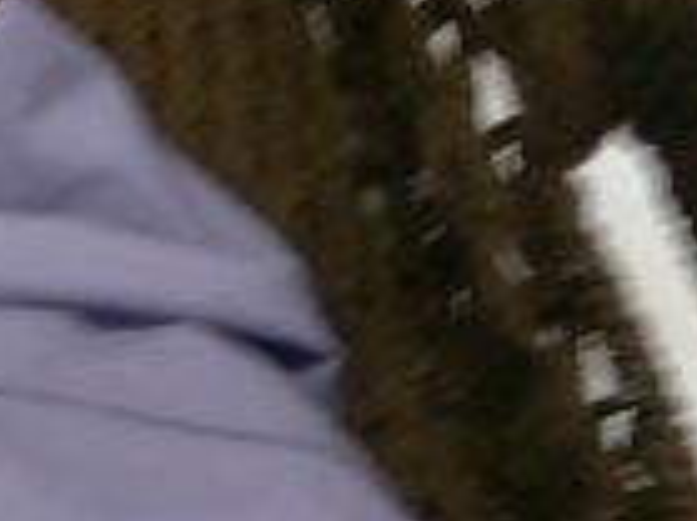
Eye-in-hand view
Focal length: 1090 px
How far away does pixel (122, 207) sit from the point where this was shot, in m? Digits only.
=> 0.195
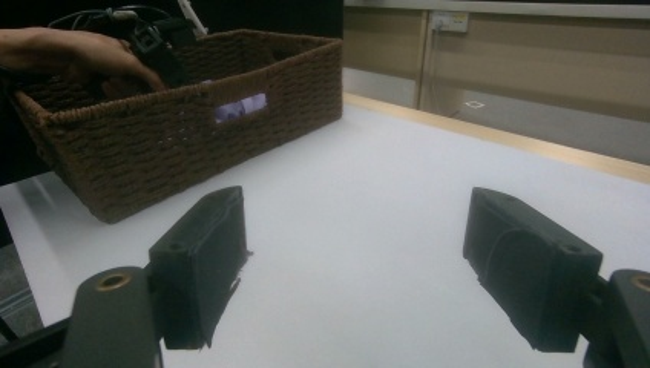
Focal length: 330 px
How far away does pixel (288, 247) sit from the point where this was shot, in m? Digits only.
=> 0.303
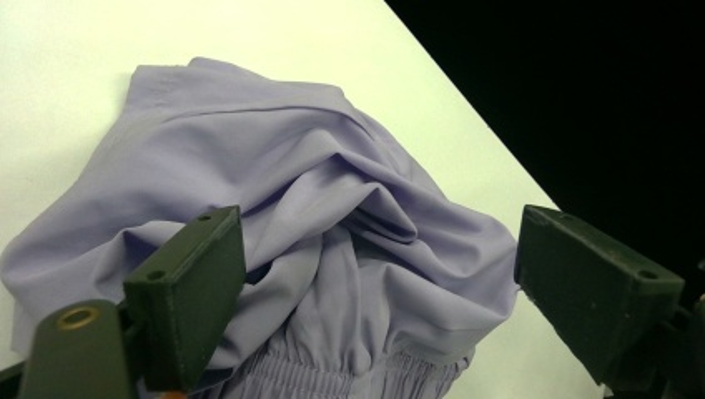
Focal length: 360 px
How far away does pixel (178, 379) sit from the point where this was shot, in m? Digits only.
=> 0.061
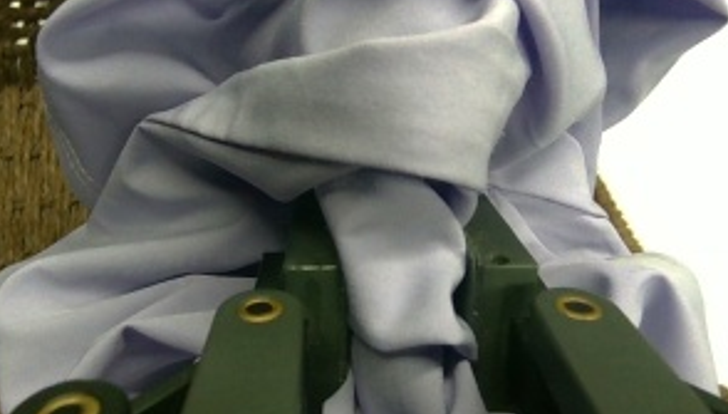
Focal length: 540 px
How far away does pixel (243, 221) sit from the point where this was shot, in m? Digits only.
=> 0.097
